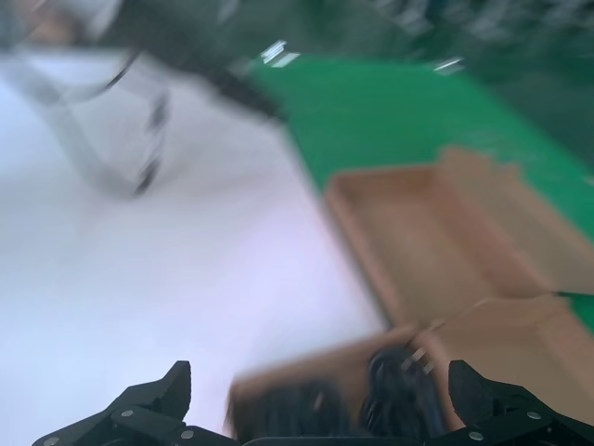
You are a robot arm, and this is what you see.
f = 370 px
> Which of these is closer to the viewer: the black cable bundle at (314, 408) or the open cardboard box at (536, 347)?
The black cable bundle.
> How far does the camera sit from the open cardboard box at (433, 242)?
0.507 m.
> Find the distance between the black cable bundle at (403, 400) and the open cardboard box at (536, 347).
0.189 m.
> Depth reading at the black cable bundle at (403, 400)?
0.309 m.
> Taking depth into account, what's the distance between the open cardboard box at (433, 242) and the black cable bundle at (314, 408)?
0.298 m.
